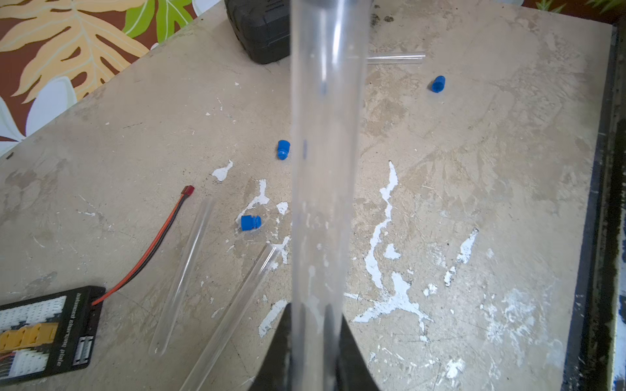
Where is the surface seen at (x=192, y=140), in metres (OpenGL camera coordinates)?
(-0.173, 0.071, -0.318)

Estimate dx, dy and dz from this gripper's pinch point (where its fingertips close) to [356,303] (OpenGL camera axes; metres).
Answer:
(0.042, -0.049, -0.115)

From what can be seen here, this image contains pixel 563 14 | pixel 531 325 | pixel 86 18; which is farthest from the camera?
pixel 563 14

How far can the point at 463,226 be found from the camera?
234mm

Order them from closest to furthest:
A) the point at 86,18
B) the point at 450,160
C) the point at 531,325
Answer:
1. the point at 531,325
2. the point at 450,160
3. the point at 86,18

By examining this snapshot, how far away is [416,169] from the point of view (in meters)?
0.27

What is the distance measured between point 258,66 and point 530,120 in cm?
40.7

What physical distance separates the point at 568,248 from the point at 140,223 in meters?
0.46

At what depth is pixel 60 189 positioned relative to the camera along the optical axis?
29.6cm

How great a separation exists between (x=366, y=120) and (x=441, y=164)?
110 mm

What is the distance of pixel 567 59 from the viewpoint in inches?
13.10

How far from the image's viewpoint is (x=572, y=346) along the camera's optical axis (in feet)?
0.61

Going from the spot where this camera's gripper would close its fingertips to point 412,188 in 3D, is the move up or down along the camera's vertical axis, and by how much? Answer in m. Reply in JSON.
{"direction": "up", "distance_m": 0.055}

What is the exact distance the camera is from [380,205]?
251mm

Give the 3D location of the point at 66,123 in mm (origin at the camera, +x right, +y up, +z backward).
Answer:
(-399, 106, -357)

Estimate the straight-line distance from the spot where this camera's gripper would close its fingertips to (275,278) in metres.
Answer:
0.14

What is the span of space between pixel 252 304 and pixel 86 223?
0.24 metres

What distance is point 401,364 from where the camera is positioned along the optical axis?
0.19 meters

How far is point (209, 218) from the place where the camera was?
26.1 cm

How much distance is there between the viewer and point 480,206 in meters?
0.24

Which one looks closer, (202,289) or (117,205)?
(202,289)

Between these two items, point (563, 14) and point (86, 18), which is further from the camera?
point (563, 14)

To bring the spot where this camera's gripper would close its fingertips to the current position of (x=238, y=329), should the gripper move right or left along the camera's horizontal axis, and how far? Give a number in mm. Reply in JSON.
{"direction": "left", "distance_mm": 70}

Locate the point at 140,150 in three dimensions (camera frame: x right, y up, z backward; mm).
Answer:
(-248, 57, -317)

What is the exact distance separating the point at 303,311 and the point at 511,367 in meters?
0.21

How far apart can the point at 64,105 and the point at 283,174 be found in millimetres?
425
